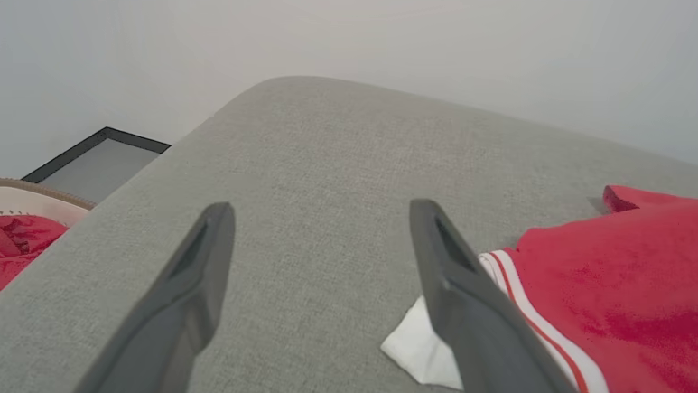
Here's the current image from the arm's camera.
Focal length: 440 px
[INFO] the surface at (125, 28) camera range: 0.845 m.
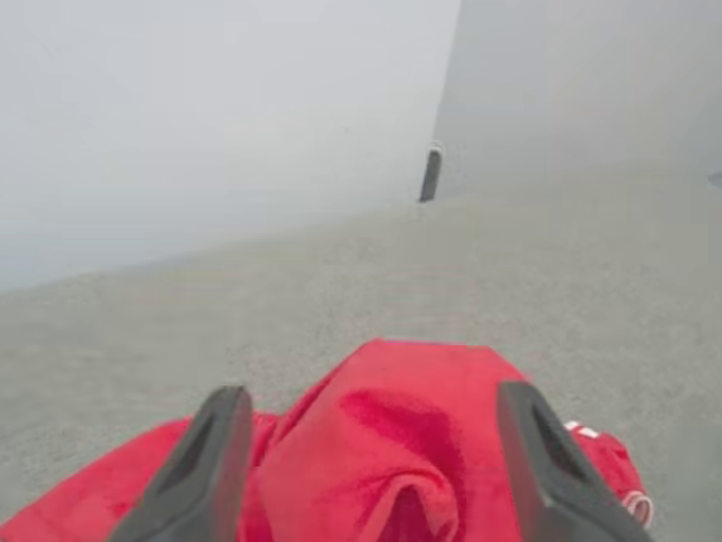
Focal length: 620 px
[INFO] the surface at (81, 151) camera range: 0.577 m.
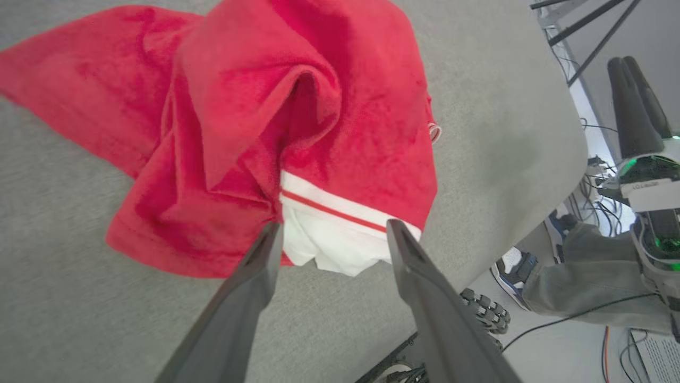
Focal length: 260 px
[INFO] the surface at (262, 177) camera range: 0.162 m.
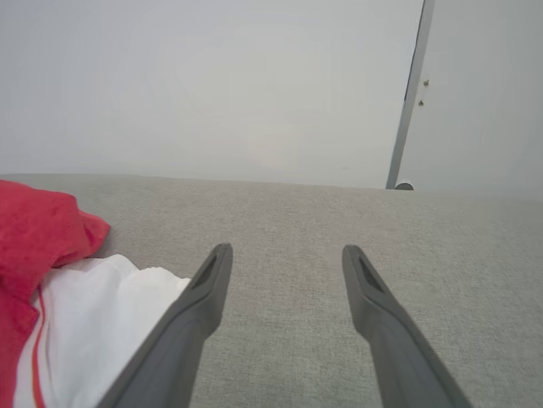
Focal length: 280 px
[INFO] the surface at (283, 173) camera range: 0.640 m.
